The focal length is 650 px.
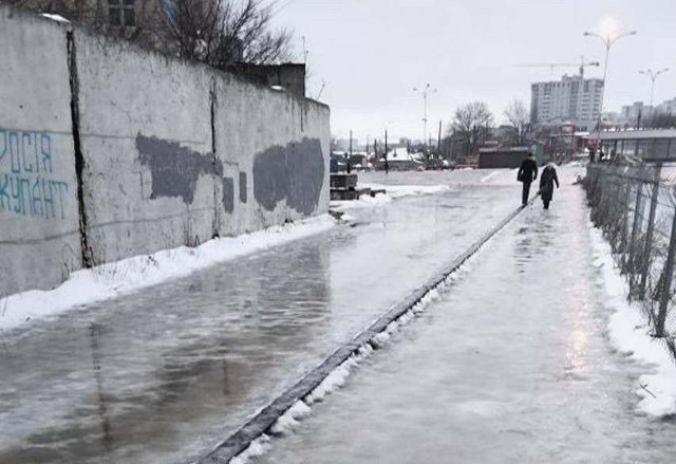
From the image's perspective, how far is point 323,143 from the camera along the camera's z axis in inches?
677

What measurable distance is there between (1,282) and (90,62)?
298cm

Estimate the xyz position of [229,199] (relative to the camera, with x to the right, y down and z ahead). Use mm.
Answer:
(-2001, -605, 11938)

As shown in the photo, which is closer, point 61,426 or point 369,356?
point 61,426

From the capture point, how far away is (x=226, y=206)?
1183cm

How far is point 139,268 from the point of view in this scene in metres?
8.82

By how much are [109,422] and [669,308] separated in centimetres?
494

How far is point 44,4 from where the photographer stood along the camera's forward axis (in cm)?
1731

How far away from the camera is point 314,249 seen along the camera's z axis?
12.0 meters

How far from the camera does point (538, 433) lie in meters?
3.94

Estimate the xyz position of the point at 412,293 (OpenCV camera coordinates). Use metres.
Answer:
(0.91, 0.75, 7.89)

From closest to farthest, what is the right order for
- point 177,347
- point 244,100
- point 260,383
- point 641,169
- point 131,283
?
point 260,383, point 177,347, point 131,283, point 641,169, point 244,100

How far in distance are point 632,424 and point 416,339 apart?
224 cm

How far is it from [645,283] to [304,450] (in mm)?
4876

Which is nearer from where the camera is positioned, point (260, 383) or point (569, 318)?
point (260, 383)

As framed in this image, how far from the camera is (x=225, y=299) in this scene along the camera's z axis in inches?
303

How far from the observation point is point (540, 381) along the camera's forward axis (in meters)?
4.88

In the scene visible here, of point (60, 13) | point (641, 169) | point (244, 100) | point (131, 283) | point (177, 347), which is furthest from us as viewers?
point (60, 13)

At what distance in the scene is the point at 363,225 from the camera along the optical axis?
635 inches

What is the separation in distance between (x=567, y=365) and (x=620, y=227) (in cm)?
612

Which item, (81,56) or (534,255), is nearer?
(81,56)

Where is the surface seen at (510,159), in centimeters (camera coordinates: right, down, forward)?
(1733, -732, 6481)

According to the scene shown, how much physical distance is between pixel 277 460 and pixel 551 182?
57.9 ft
